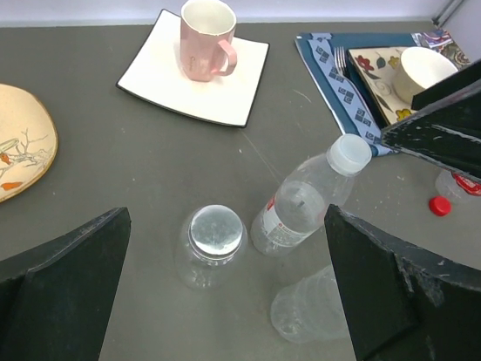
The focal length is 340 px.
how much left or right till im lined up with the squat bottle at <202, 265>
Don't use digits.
Left: two centimetres.
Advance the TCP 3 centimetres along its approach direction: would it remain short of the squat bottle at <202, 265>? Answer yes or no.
Yes.
